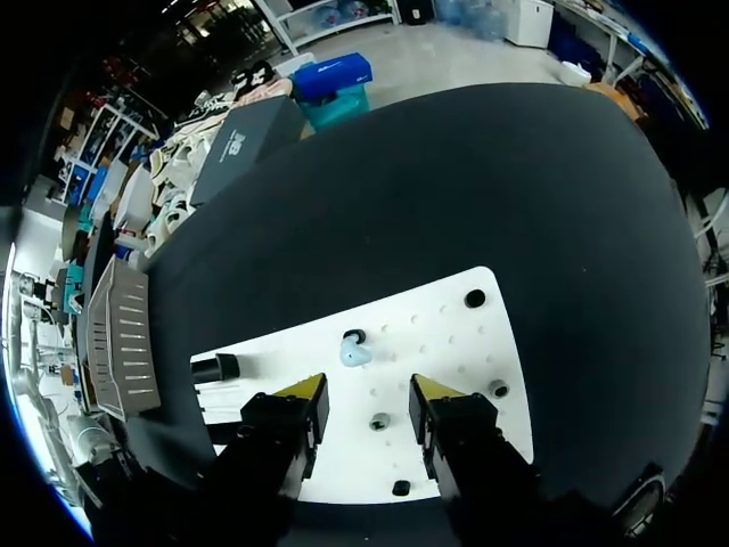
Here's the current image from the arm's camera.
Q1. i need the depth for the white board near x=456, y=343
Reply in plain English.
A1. The white board near x=456, y=343 lies at roughly 5.6 inches from the camera.

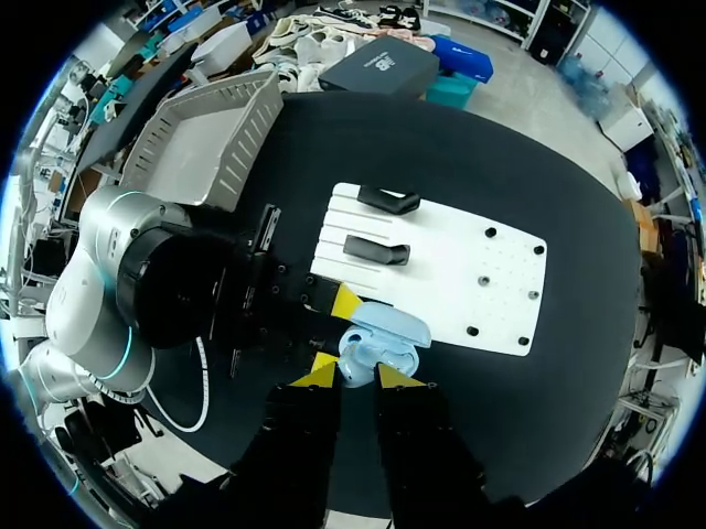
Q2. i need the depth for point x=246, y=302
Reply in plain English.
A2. Point x=246, y=302 lies at roughly 5.8 inches from the camera.

